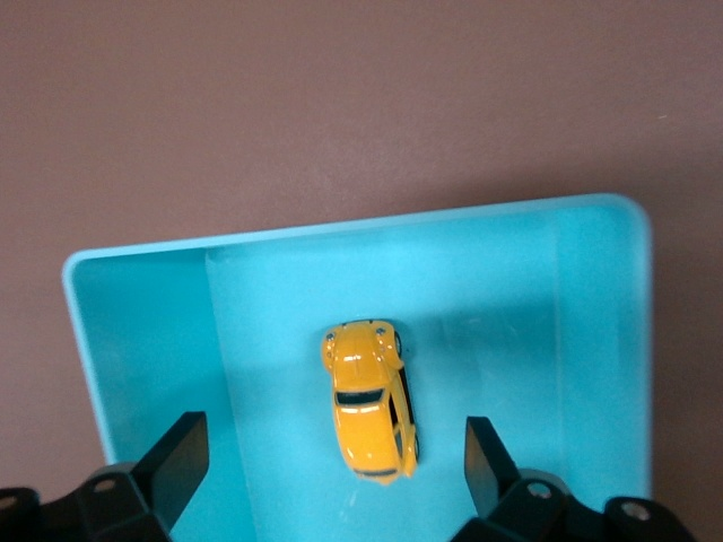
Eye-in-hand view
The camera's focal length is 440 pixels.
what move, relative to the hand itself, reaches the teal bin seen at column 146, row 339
left 11.0cm; up 2.1cm; forward 7.6cm
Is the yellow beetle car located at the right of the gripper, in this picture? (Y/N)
Y
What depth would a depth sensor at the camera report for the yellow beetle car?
25.4cm
